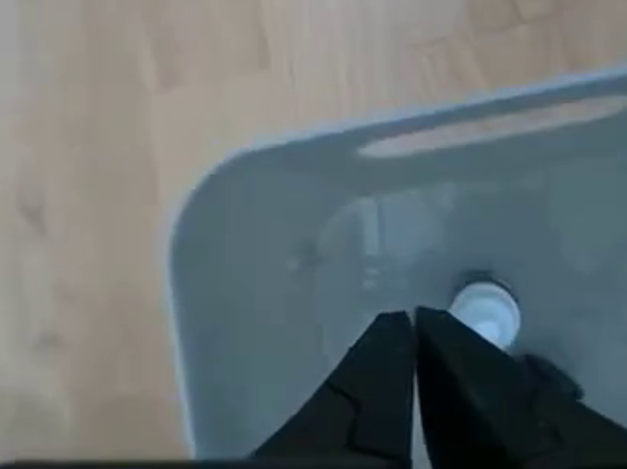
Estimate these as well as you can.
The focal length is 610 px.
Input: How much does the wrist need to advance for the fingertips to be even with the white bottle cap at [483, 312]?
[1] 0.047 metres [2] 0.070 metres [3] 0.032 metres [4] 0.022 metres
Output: [1]
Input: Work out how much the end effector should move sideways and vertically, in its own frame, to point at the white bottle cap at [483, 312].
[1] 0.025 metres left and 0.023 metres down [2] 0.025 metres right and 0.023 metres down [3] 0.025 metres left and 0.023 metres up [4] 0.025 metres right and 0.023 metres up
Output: [2]
